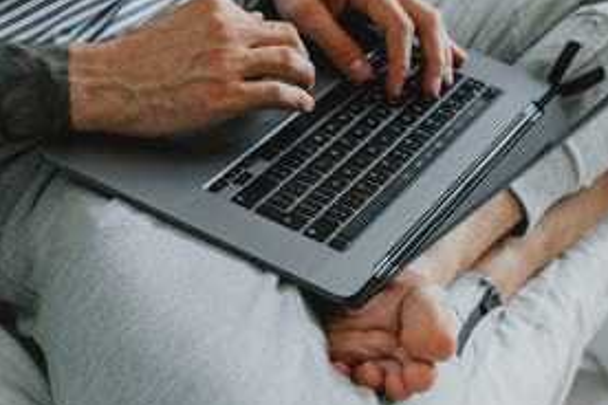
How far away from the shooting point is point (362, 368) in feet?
2.62

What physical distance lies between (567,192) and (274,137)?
11.6 inches

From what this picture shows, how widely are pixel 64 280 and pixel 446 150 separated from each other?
33 centimetres

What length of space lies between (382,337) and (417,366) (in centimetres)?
3

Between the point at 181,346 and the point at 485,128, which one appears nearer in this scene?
the point at 181,346

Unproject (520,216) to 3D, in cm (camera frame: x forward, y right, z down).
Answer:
(102, 19, 1)

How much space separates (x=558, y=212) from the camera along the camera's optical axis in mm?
1081

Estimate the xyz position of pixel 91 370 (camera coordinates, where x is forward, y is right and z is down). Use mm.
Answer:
(749, -142, 113)

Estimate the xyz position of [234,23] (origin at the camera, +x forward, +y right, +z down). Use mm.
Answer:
(900, -55, -141)

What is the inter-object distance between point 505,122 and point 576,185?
0.11 m

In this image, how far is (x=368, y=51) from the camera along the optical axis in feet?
3.53

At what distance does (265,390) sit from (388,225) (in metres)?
0.20

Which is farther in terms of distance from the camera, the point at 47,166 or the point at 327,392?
the point at 47,166

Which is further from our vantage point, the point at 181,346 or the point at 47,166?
the point at 47,166

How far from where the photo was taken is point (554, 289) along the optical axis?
1058 mm

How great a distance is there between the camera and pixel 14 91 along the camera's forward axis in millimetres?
868

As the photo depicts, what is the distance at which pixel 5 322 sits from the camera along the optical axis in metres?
0.90

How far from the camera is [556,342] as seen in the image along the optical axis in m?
1.02

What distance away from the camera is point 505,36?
1.15 meters

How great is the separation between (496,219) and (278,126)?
0.21m

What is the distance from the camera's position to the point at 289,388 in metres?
0.71
